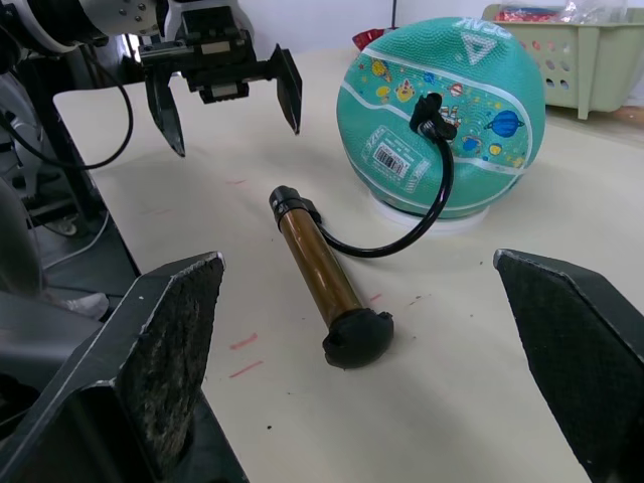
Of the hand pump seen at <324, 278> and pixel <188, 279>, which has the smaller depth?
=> Pixel <188, 279>.
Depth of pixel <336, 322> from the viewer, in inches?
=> ~9.3 in.
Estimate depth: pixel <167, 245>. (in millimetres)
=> ~346 mm.
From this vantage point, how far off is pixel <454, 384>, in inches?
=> ~9.0 in.
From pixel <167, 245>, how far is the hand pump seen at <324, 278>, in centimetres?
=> ~16.0 cm.
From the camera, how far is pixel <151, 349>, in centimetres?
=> ~6.3 cm.
